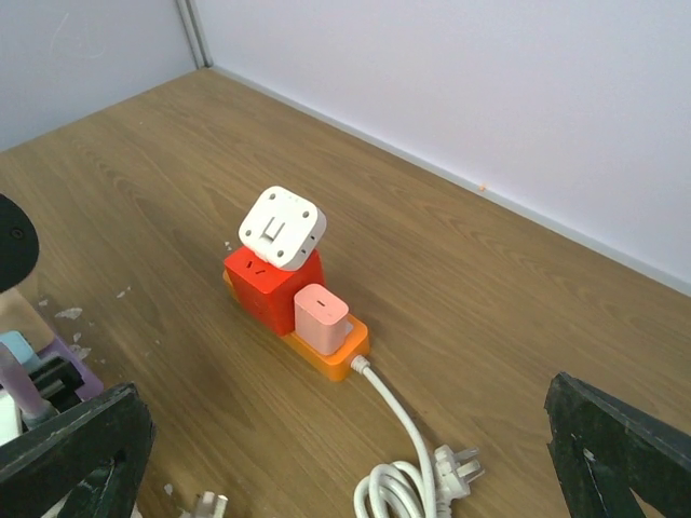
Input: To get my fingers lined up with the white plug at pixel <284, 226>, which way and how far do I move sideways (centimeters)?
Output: 4.9 cm to the left.
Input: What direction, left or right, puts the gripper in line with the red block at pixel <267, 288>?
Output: Left.
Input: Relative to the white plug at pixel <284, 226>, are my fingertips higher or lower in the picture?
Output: Lower.
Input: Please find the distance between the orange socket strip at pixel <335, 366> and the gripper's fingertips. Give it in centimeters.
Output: 25.8 cm.
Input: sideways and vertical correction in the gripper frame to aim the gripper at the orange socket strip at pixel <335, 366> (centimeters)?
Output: 1.0 cm to the left and 16.0 cm down.
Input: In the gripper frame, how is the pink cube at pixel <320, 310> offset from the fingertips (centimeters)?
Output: 2.1 cm to the left, 10.7 cm down and 20.6 cm forward.
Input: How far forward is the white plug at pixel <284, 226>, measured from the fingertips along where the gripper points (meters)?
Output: 0.238 m.
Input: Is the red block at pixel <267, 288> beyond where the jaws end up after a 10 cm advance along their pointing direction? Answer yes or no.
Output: Yes.
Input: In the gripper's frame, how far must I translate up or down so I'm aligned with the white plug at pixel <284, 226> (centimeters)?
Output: 5.0 cm down.
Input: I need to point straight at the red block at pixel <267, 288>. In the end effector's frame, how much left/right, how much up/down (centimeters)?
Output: 6.2 cm to the left and 9.1 cm down.
